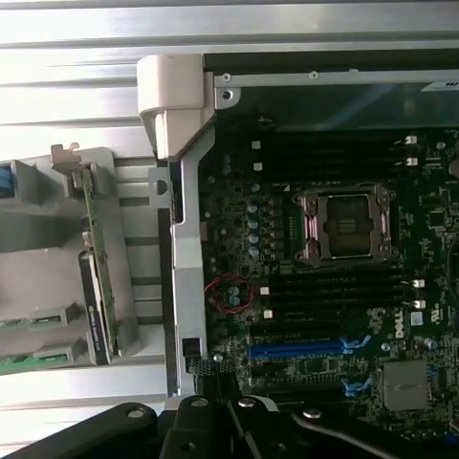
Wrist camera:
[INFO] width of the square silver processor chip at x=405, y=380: 4.3 centimeters
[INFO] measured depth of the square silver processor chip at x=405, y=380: 36.2 centimeters
